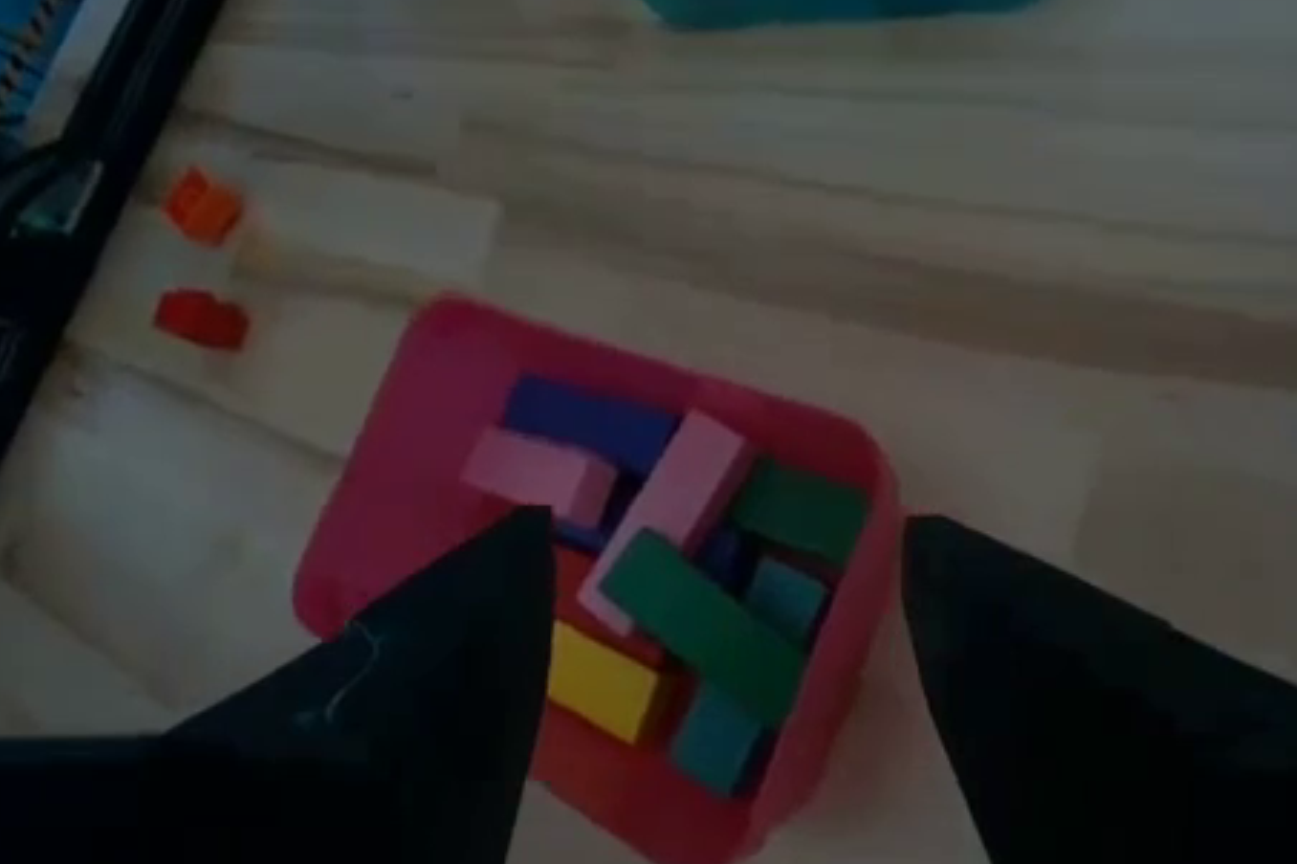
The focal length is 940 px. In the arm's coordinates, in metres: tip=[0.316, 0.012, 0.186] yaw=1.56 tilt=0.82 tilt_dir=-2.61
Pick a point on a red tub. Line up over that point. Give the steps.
Red tub: at (403, 512)
Spot straight below the gripper: (1019, 632)
Gap right in the picture ≈ -0.208 m
Gap up in the picture ≈ 0.047 m
Picture right, in the arm's axes = (cos(yaw), sin(yaw)) = (cos(1.56), sin(1.56)) = (0.011, 1.000)
Picture up, in the arm's axes = (-sin(yaw), cos(yaw)) = (-1.000, 0.011)
Move = gap right × picture right + gap up × picture up = -0.208 × (0.011, 1.000) + 0.047 × (-1.000, 0.011) = (-0.049, -0.207) m
New position = tip + move = (0.316, 0.012) + (-0.049, -0.207) = (0.267, -0.195) m
Length of the move = √((-0.049)² + (-0.207)²) = 0.213 m
Lined up before moving (within 0.02 m)? 0.213 ≥ 0.02, so no
